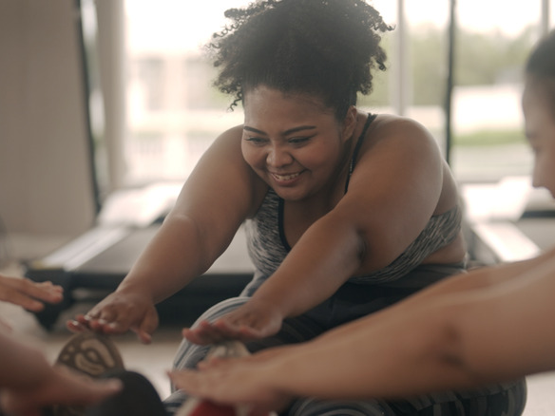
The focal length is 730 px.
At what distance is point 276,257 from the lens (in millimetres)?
1492

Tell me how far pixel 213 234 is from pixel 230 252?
72.8 inches

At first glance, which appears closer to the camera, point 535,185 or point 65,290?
point 535,185

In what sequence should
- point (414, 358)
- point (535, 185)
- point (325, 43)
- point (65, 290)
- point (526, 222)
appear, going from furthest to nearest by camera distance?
1. point (526, 222)
2. point (65, 290)
3. point (325, 43)
4. point (535, 185)
5. point (414, 358)

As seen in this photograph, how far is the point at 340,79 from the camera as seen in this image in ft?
4.46

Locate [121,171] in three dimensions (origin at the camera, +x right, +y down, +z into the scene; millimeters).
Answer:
(-996, -233, 4647)

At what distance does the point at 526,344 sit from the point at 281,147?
2.21 ft

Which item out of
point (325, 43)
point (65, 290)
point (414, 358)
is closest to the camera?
point (414, 358)

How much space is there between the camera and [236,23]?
1.45 meters

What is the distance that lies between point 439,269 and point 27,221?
3643 mm

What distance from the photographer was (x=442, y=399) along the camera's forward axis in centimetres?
128

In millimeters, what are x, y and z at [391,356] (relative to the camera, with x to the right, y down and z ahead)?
(126, 165, 812)

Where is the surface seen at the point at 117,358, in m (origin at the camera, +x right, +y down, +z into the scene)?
(-0.26, 0.24, 1.18)

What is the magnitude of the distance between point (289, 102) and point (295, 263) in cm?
31

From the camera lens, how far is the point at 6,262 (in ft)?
13.9

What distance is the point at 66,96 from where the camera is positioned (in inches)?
174

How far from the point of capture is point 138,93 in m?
4.88

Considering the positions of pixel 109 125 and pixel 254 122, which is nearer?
pixel 254 122

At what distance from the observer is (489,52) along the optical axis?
4696mm

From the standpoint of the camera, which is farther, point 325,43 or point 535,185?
point 325,43

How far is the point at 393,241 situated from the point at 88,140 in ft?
10.7

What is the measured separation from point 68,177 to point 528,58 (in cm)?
391

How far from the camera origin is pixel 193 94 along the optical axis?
16.3 ft
